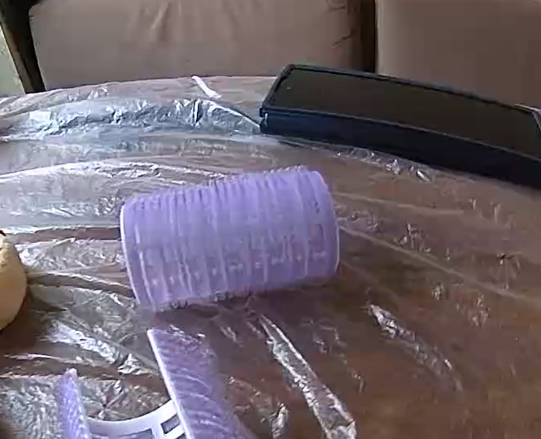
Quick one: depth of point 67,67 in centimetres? 141.1 cm
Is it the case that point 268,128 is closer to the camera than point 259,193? no
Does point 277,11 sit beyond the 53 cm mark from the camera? yes
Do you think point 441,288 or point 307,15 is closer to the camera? point 441,288
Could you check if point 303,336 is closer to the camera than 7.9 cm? no
